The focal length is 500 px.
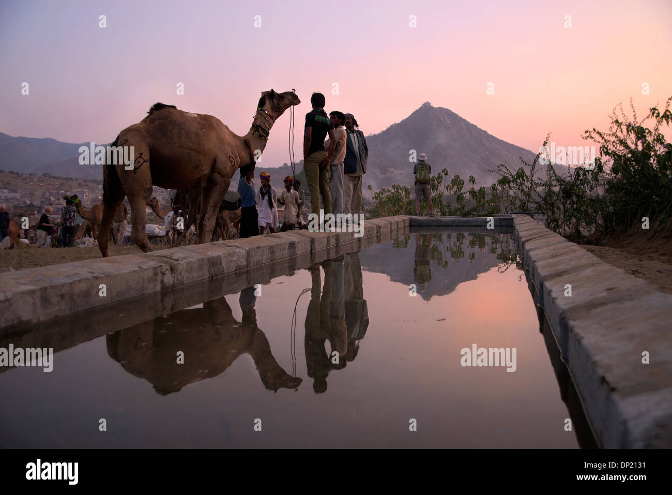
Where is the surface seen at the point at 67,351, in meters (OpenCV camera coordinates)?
(-1.46, 0.57, 2.72)

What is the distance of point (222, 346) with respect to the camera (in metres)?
2.82

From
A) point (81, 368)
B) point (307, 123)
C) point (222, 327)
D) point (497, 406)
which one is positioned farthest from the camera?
point (307, 123)

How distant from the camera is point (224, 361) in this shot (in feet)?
8.46

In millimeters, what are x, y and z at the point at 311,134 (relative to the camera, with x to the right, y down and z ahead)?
(-374, -1717, 7637)

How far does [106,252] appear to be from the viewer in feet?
18.5

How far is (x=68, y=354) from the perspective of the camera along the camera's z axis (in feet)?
8.84

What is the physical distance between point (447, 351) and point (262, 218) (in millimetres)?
7761

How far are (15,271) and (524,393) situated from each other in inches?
128

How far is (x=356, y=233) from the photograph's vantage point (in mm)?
9289

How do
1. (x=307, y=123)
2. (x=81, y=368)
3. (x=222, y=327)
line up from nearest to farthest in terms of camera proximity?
(x=81, y=368)
(x=222, y=327)
(x=307, y=123)

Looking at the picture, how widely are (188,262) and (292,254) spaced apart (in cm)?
226

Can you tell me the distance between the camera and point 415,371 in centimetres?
240

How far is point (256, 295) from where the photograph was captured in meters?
4.27

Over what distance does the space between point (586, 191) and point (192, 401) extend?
10.5m

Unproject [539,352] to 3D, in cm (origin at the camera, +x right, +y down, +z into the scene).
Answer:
(110, 57, 271)

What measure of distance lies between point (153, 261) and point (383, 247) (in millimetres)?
4566

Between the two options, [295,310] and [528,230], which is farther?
[528,230]

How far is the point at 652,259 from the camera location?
235 inches

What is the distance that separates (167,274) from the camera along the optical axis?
427 centimetres

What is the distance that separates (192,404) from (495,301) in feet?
8.69

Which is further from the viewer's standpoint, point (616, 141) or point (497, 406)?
point (616, 141)

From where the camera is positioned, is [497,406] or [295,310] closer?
[497,406]
